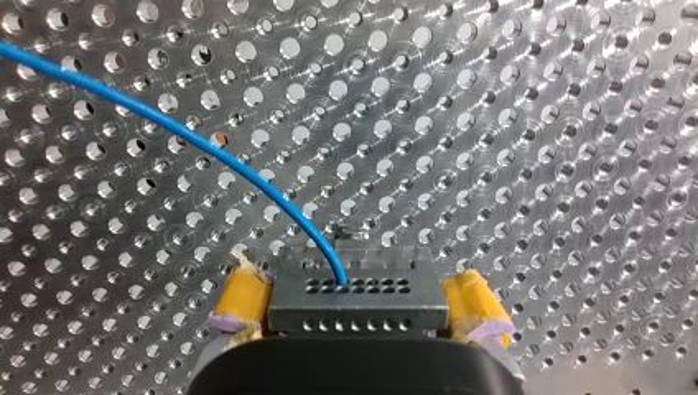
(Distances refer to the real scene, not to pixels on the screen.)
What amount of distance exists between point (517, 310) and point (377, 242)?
0.310 feet

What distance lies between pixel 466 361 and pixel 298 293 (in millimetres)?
45

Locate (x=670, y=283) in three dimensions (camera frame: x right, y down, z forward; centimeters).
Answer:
(17.9, 4.1, 27.9)

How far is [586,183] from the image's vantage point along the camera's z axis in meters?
0.254

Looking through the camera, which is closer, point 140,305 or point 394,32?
point 394,32

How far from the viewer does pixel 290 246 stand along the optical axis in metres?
0.266

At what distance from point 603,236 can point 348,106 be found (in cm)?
15.3

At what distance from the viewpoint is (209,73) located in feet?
0.753

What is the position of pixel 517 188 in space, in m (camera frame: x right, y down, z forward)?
(0.085, -0.012, 0.255)

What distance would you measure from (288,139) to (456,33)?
9.2 centimetres

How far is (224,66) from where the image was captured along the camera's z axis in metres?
0.229

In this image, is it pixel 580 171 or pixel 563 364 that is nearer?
pixel 580 171

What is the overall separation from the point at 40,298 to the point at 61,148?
9.0 cm

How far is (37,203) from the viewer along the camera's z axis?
0.829 ft

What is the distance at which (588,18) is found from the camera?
0.733 ft

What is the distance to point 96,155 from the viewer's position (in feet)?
0.810

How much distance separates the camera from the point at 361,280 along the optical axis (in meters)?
0.120

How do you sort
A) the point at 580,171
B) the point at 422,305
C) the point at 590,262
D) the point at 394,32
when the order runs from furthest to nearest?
the point at 590,262 > the point at 580,171 > the point at 394,32 > the point at 422,305

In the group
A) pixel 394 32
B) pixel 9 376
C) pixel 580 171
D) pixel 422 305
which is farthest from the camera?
pixel 9 376

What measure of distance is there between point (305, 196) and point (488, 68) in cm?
10.8

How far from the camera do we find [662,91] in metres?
0.237

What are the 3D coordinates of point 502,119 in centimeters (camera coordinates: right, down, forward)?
(7.4, -4.5, 24.1)

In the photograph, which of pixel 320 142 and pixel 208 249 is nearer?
pixel 320 142
